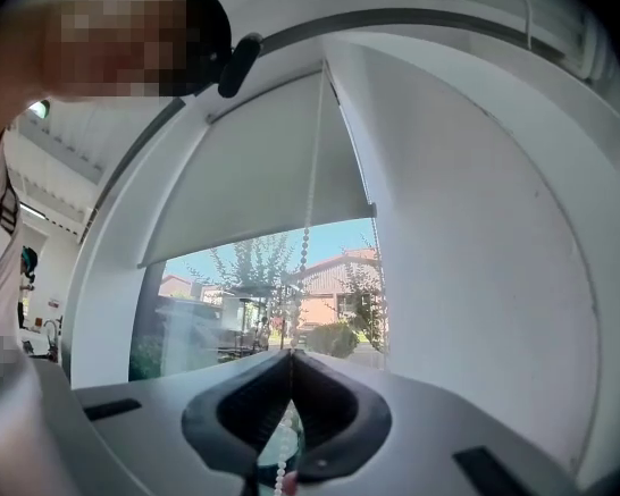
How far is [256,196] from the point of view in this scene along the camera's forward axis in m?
0.365

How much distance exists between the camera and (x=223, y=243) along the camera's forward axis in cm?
34.2

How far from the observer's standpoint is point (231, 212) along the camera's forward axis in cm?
37.1

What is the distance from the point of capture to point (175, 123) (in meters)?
0.626

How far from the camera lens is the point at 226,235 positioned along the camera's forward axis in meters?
0.347

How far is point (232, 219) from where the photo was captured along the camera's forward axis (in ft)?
1.184

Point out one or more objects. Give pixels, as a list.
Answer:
- roller blind (240, 178)

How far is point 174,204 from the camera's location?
50.2 cm
